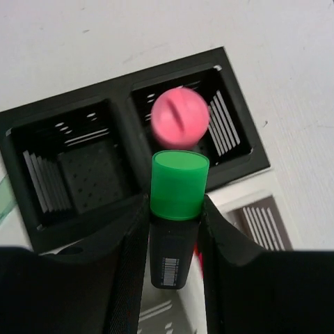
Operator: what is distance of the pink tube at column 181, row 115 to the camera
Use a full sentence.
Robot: Measured from the camera, the pink tube at column 181, row 115 is 18.4 centimetres away.
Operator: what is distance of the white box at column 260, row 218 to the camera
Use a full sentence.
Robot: Measured from the camera, the white box at column 260, row 218 is 24.0 centimetres away.
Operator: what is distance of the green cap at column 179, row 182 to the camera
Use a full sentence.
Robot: Measured from the camera, the green cap at column 179, row 182 is 12.0 centimetres away.
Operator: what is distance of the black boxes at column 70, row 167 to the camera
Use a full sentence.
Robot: Measured from the camera, the black boxes at column 70, row 167 are 30.6 centimetres away.
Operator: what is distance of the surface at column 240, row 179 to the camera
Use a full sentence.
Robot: Measured from the camera, the surface at column 240, row 179 is 21.1 centimetres away.
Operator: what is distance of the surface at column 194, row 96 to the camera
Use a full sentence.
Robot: Measured from the camera, the surface at column 194, row 96 is 19.1 centimetres away.
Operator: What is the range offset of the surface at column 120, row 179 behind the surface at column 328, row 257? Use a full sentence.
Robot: Measured from the camera, the surface at column 120, row 179 sits behind the surface at column 328, row 257 by 27.6 centimetres.
